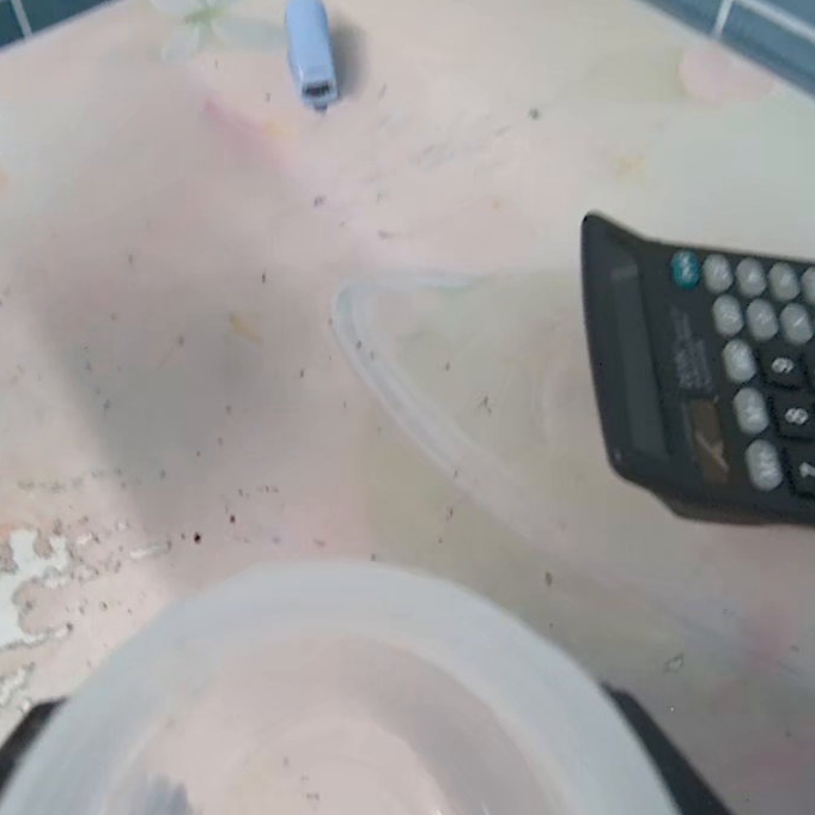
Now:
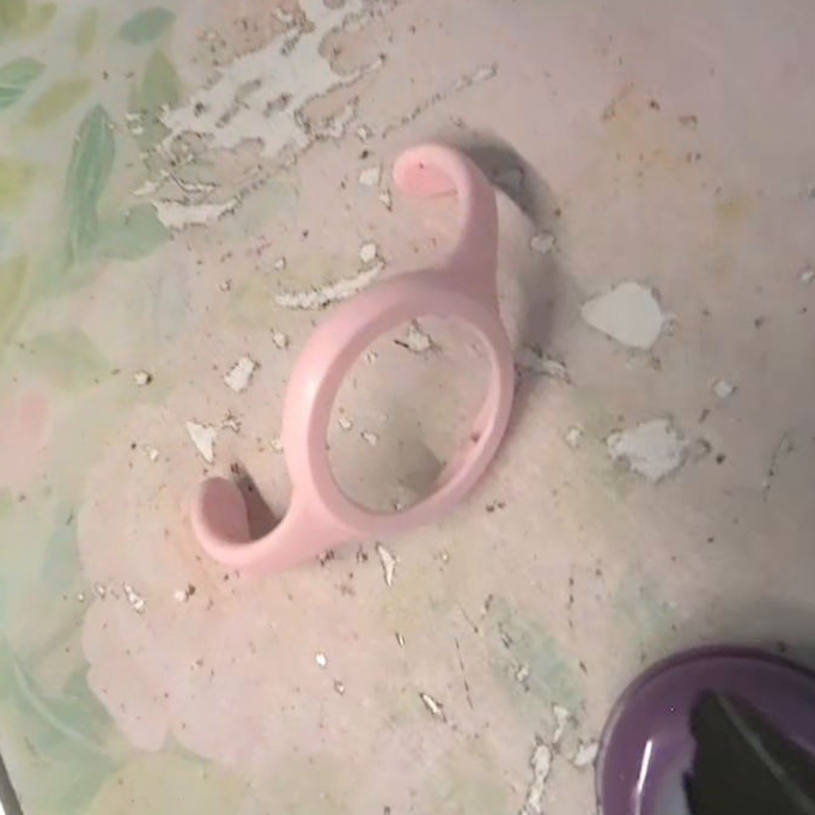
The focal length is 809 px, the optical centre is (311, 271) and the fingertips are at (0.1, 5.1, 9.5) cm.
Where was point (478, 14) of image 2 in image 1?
[164, 613]
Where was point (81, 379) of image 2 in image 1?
out of view
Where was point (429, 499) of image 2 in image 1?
out of view
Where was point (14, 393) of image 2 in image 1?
out of view
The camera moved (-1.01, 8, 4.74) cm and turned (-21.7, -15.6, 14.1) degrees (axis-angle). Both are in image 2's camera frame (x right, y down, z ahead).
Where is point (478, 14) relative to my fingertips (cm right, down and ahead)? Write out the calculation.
Match in image 1: (164, 613)
Lens distortion: small, but non-square pixels can throw off triangulation
Depth by eye ≈ 27.4 cm
Right of the camera ≈ 5.7 cm
Down from the camera ≈ -8.1 cm
From the fingertips = (right, down, depth) - fingertips = (5.7, -8.1, 27.4) - (0.1, 5.1, 9.5) = (5.6, -13.2, 17.9) cm
If I closed now, would that point be between the fingertips? no
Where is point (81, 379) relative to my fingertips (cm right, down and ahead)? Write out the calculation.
Match in image 1: out of view, so can't triangulate
Depth by eye ≈ 30.3 cm
Right of the camera ≈ -8.6 cm
Down from the camera ≈ 3.8 cm
From the fingertips = (right, down, depth) - fingertips = (-8.6, 3.8, 30.3) - (0.1, 5.1, 9.5) = (-8.7, -1.3, 20.8) cm
If I closed now, would that point be between the fingertips? no
